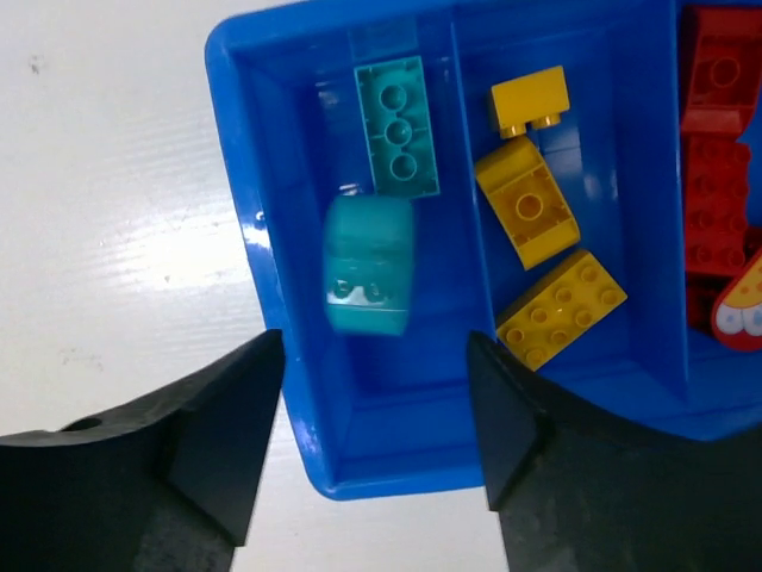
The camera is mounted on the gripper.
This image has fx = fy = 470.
Q: sideways offset the yellow brick @ (536, 98) vs gripper
Give it in m.
A: right by 0.070 m
Q: Forward gap along the gripper's axis between gripper tips and the yellow brick @ (536, 98) in m?
A: 0.117 m
Q: The red lego @ (720, 44): left or right of the hand?
A: right
Q: I need to know whether the cyan-on-green lego @ (389, 86) is less than 0.07 m from the hand's fingertips.
A: no
